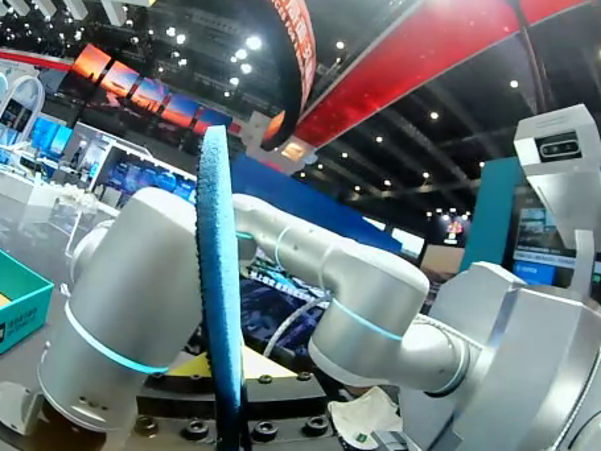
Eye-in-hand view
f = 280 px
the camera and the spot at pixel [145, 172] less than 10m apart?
Yes.
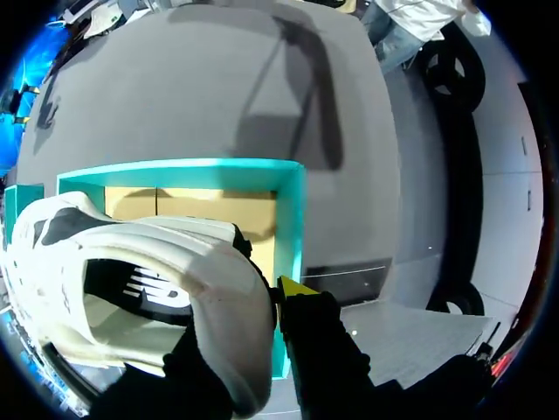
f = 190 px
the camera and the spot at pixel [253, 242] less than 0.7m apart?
Yes.
